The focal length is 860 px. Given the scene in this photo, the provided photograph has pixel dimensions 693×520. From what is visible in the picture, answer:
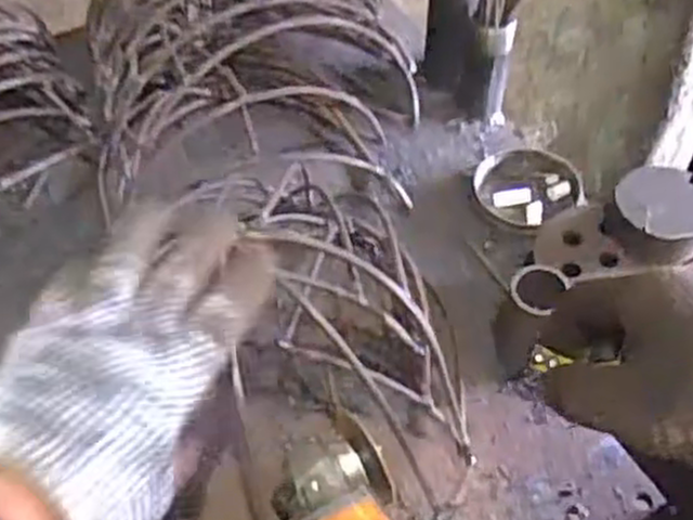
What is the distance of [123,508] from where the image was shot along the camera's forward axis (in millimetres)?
358

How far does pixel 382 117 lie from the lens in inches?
30.50

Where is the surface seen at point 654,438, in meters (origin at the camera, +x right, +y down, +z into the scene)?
(0.138, 0.080, 0.371)

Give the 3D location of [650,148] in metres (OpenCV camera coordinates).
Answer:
(0.556, -0.199, 1.546)

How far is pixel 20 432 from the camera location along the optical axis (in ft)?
1.12

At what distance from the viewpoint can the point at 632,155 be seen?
60.83 inches

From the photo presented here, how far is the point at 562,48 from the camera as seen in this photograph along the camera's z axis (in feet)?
4.19

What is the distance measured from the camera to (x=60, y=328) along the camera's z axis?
1.266ft

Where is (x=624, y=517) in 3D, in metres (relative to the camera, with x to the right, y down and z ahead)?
(0.184, 0.170, 0.547)

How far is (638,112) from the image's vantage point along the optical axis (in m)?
1.47

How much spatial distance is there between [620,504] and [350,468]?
0.19 meters

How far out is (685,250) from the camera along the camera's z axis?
62.2cm

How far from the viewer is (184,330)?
39.6 centimetres

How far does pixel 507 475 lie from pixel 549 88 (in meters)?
0.88

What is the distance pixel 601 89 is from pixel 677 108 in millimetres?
225
